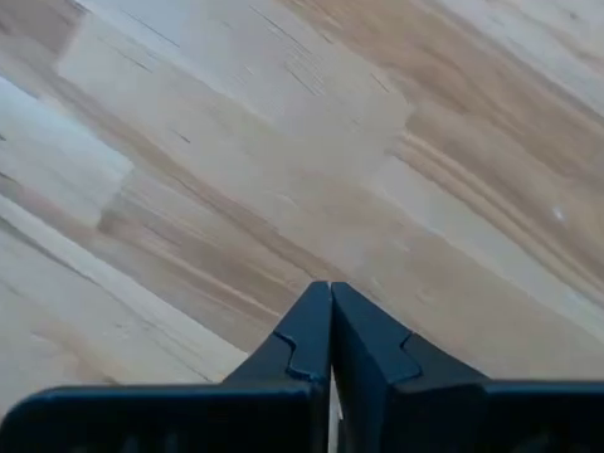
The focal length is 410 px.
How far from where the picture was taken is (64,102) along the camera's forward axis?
171 mm

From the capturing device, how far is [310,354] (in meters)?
0.067

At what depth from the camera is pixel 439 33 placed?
166 mm

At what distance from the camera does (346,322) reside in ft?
0.270

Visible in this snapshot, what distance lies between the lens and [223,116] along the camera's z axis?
6.71 inches

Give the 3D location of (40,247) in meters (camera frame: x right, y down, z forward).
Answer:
(-0.115, 0.009, 0.177)

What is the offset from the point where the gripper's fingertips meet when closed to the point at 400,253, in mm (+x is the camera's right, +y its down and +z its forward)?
(33, -7, 65)

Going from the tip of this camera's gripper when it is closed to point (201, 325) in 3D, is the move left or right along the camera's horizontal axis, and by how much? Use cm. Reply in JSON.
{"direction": "left", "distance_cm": 5.3}

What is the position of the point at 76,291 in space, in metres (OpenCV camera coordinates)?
(-0.100, 0.029, 0.178)

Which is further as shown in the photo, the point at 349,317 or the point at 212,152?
the point at 212,152

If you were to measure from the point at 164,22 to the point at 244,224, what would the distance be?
0.091 meters

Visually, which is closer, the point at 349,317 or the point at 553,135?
the point at 349,317

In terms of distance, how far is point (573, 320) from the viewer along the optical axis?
6.92 inches

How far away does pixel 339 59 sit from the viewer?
0.550 ft

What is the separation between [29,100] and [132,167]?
5.3 centimetres

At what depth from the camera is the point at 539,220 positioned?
0.172m

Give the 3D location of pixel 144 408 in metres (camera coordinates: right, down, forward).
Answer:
(-0.013, 0.015, 0.034)

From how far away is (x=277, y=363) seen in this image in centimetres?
6.3

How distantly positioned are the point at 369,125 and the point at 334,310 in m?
0.104

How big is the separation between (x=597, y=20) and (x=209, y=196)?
173 millimetres

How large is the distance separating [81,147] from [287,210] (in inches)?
3.66

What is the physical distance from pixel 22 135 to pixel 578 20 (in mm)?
237

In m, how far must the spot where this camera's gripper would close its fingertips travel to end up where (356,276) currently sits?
0.068

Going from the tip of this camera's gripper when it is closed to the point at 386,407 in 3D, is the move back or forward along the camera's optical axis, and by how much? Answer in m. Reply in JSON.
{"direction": "back", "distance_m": 0.048}
